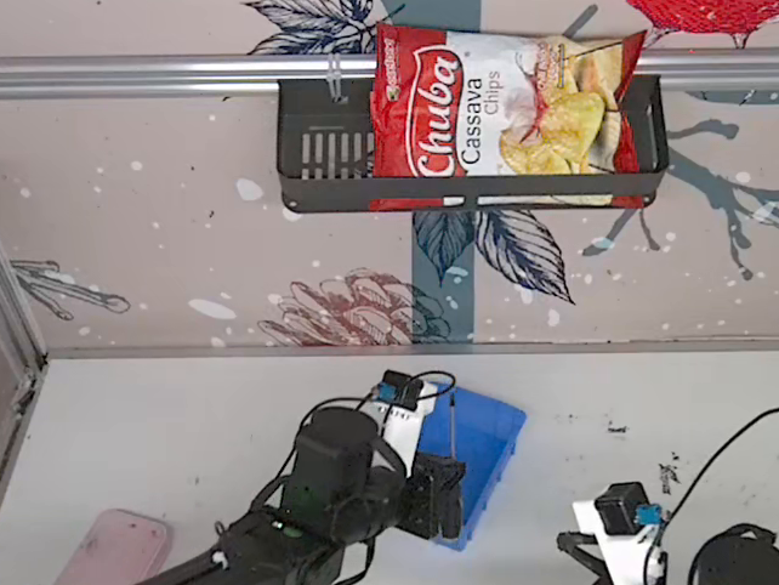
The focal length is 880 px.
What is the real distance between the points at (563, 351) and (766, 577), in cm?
72.5
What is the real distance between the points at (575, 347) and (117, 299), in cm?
64.8
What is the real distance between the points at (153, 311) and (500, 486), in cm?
54.2
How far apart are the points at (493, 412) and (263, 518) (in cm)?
46.9
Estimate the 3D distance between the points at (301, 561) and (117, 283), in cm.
69.0
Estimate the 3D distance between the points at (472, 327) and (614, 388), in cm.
21.7
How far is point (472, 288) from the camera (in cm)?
121.0
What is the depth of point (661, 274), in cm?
119.8
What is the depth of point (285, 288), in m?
1.206
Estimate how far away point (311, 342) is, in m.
1.271
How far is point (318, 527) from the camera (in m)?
0.716
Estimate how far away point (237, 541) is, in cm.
65.7
